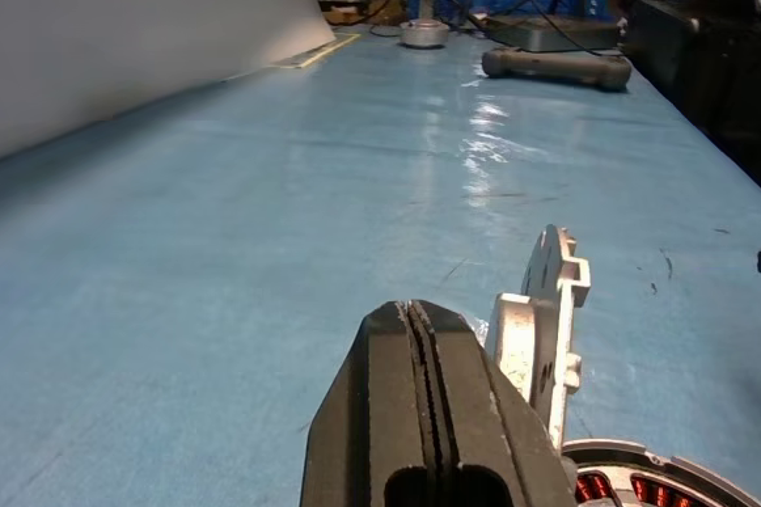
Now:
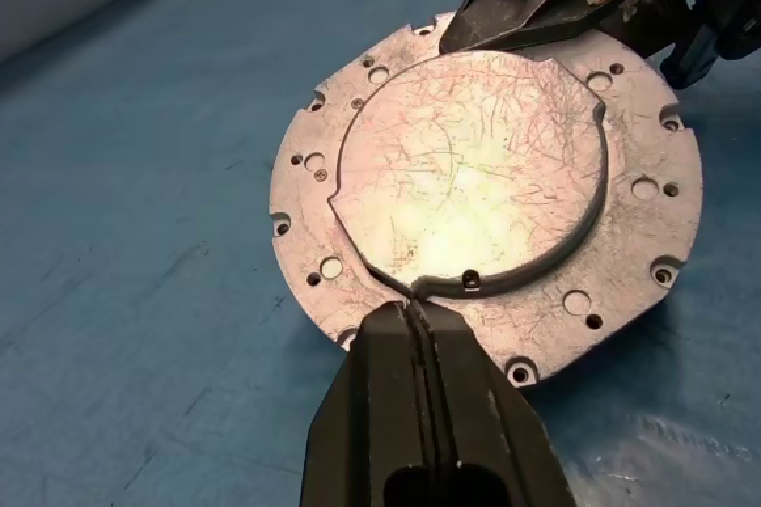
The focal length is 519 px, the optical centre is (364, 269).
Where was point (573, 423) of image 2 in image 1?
out of view
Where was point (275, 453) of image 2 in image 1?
out of view
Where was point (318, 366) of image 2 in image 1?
out of view
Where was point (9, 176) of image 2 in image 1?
[1, 372]
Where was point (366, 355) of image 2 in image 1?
on the gripper
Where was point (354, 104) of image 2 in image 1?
hidden
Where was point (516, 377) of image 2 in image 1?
on the gripper
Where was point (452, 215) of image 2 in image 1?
out of view
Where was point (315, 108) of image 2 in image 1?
hidden
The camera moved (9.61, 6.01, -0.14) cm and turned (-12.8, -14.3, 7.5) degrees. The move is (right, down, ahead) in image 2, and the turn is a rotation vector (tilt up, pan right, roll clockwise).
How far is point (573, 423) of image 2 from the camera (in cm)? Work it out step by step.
In image 1: out of view, so can't triangulate
Estimated depth ≈ 11.3 cm
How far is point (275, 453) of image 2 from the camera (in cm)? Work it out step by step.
In image 1: out of view, so can't triangulate
Estimated depth ≈ 12.7 cm
